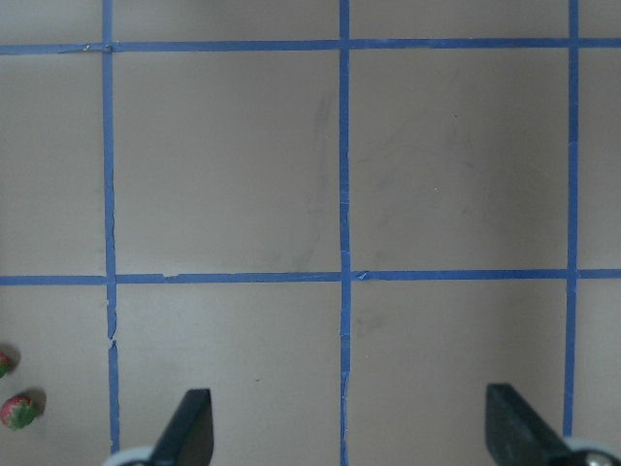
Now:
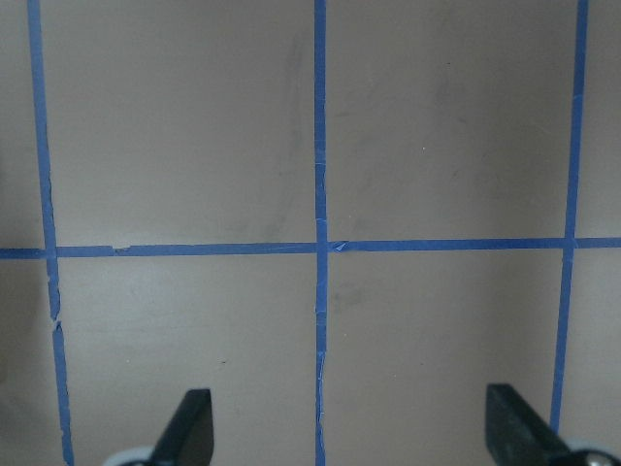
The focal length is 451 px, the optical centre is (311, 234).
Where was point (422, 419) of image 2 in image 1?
[440, 439]
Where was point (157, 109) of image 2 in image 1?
[206, 157]
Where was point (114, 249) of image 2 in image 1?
[164, 276]
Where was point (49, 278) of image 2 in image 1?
[108, 301]
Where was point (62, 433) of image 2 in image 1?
[112, 443]
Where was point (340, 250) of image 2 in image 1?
[362, 279]
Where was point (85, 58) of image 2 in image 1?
[148, 116]
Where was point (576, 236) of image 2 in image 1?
[578, 267]
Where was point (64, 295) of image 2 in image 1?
[120, 317]
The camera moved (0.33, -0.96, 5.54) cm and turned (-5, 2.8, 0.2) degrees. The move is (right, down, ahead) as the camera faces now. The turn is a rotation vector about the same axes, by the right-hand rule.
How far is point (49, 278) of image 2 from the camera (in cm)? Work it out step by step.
Same point in image 1: (108, 301)
Lens distortion: small
Corrected for the turn = (108, 301) rotated by (5, -2.8, -0.2) degrees = (83, 263)
Disparity in x = 83 - 49 = 34 px
Pixels from centre = 83 - 311 = -228 px
Depth = (focal length · move right - pixels from centre · move ahead) / disparity = (451 · 0.33 - (-228) · 5.54) / 34 = (148.83 - (-1263.12)) / 34 = 1411.95 / 34 = 41.5 cm
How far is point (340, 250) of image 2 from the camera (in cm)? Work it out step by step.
Same point in image 1: (362, 279)
Lens distortion: small
Corrected for the turn = (362, 279) rotated by (5, -2.8, -0.2) degrees = (340, 239)
Disparity in y = 239 - 250 = -11 px
Pixels from centre = 239 - 234 = 5 px
Depth = (focal length · move down - pixels from centre · move ahead) / disparity = (451 · (-0.96) - 5 · 5.54) / (-11) = (-432.96 - 27.7) / (-11) = -460.66 / (-11) = 41.9 cm
